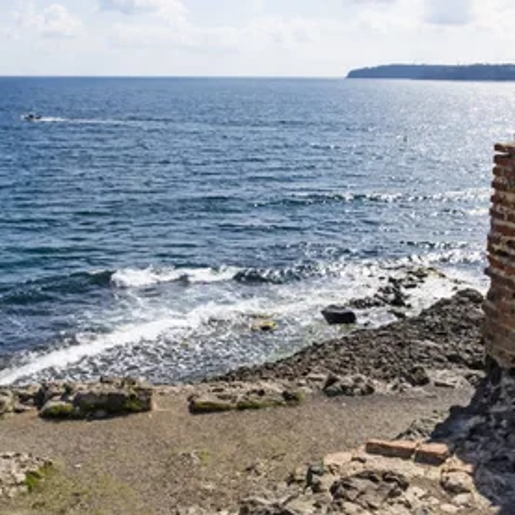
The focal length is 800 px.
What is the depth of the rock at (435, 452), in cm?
750.0
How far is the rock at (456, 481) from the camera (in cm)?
690.6
